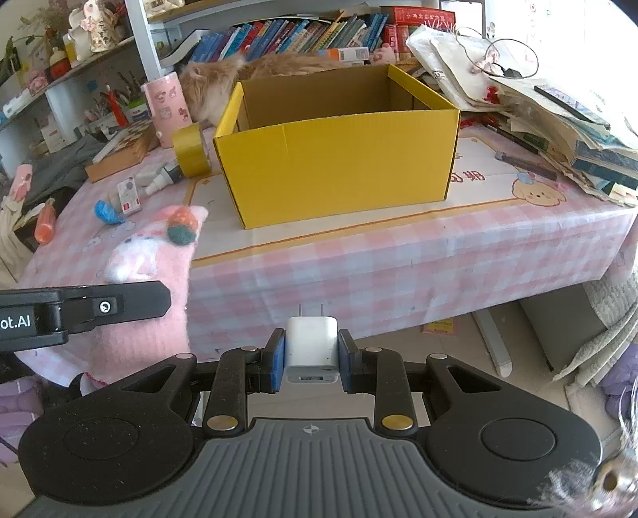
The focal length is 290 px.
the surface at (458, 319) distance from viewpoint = 1.014 m.
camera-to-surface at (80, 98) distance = 0.715 m.
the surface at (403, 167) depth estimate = 0.281 m.
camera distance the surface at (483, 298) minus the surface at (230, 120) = 0.080 m.
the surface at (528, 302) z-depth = 0.897 m.
